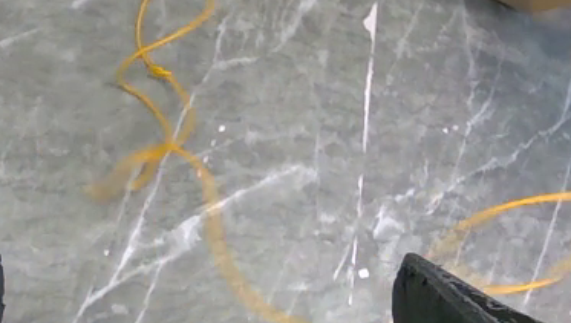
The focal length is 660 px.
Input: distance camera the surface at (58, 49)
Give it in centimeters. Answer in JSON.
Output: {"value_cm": 32.6}
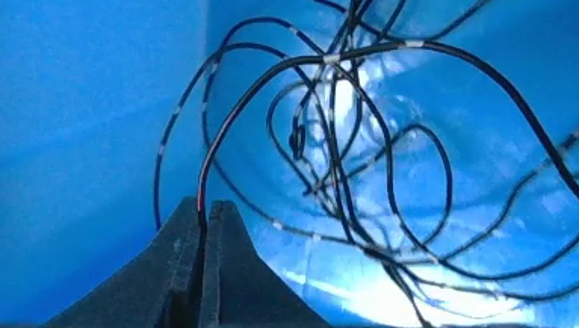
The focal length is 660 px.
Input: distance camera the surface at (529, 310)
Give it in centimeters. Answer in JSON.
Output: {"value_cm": 18.9}
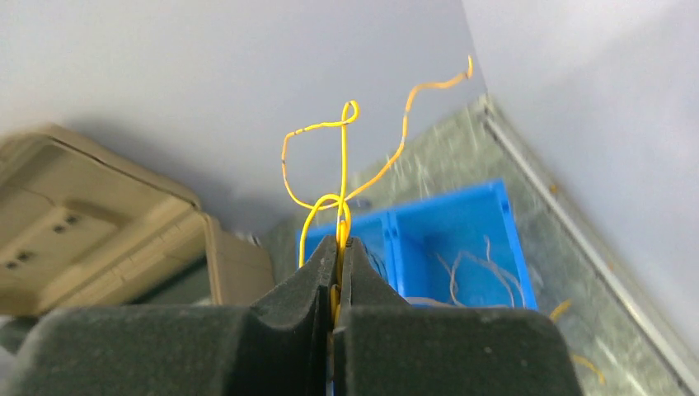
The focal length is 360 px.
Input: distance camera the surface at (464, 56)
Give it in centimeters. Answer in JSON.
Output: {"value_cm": 53.2}
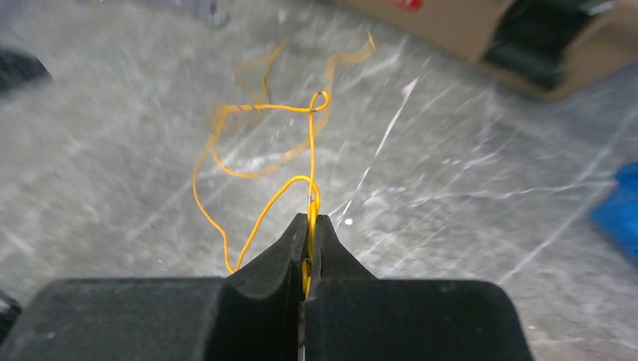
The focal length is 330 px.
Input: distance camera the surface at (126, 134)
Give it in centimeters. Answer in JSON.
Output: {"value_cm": 38.4}
